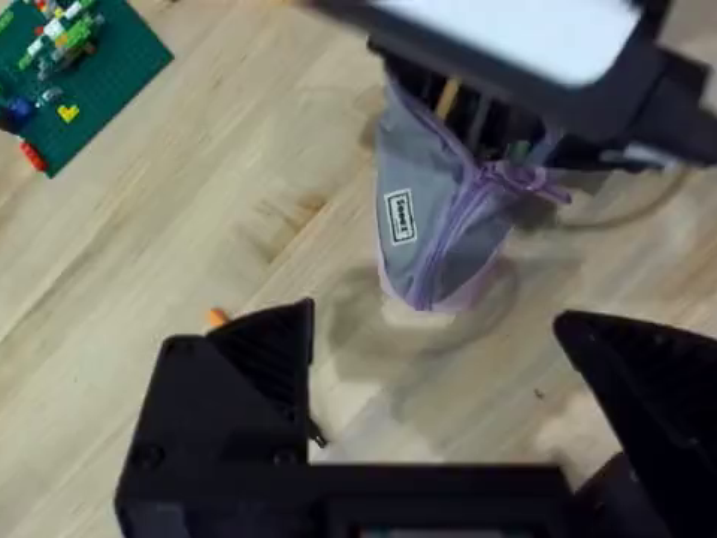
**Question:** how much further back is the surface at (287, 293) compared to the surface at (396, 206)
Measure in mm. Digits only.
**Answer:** 68

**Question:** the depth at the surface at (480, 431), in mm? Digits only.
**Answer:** 427

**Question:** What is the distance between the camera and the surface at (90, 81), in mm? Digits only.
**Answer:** 483

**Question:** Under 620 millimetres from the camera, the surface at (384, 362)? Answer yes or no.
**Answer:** Yes

